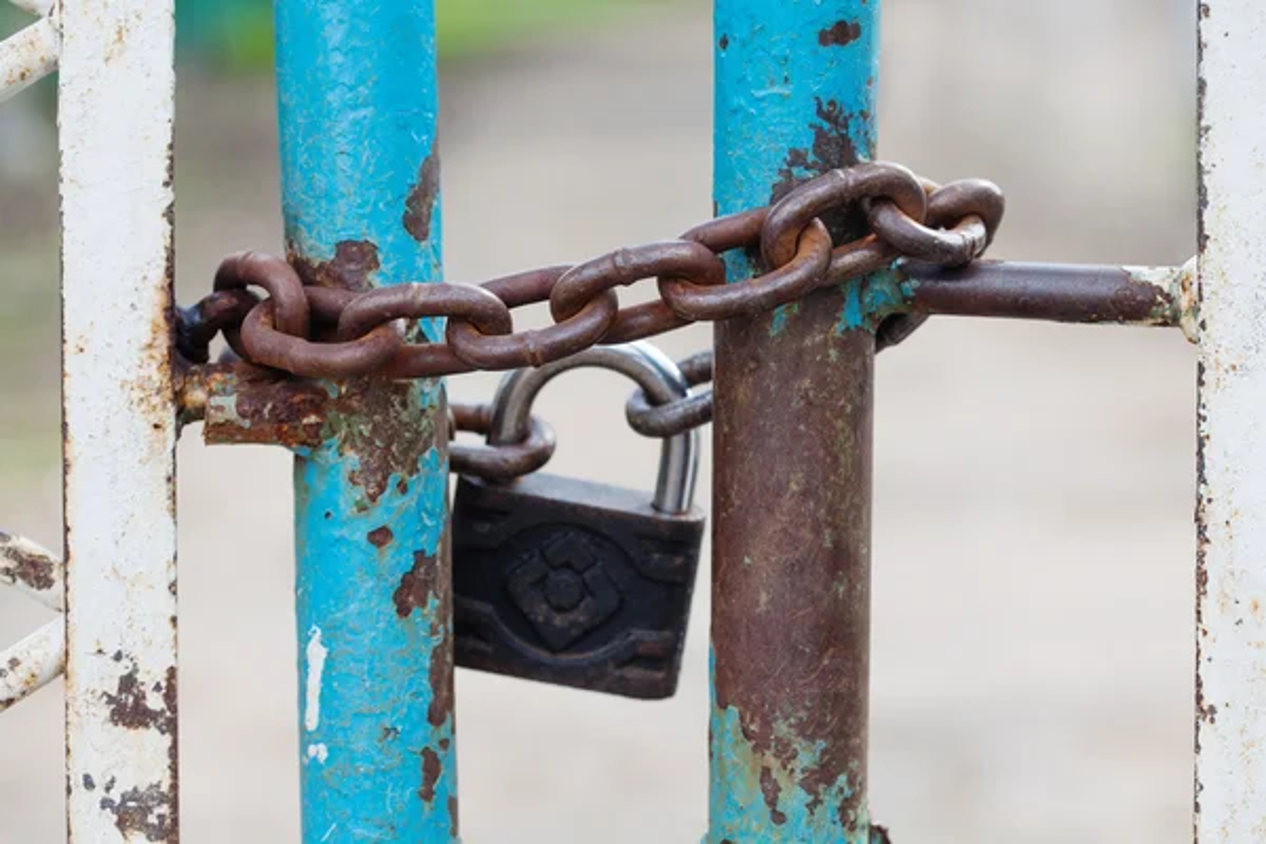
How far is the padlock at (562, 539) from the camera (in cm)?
156.7
